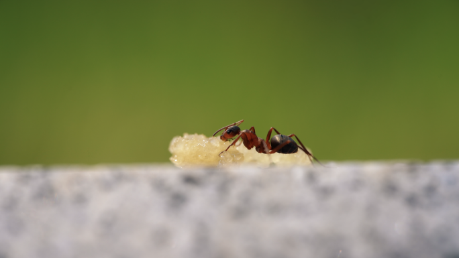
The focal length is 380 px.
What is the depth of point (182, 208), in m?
0.02
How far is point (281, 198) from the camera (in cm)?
1.5
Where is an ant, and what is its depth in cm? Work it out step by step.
Location: (263, 144)
Edges: (215, 132), (322, 164)
Apparent size = sqrt((322 - 215)^2 + (164 - 132)^2) = 112 px
True size: about 1.1 cm
Depth = focal length * true size / apparent size = 380 * 1.1 / 112 = 3.7 cm
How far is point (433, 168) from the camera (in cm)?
1.6
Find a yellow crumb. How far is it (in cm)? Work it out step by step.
Location: (233, 156)
Edges: (169, 148), (310, 161)
Apparent size = sqrt((310 - 169)^2 + (161 - 148)^2) = 142 px
True size: about 1.1 cm
Depth = focal length * true size / apparent size = 380 * 1.1 / 142 = 2.9 cm
